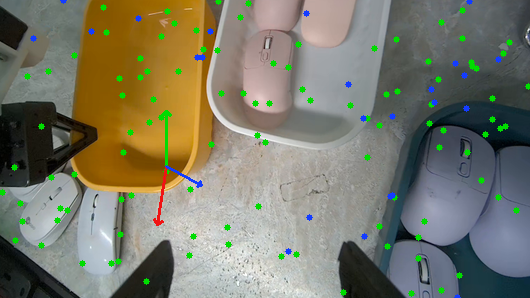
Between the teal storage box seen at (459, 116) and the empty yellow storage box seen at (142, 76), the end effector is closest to the teal storage box.
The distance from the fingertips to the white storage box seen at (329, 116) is 0.215 m.
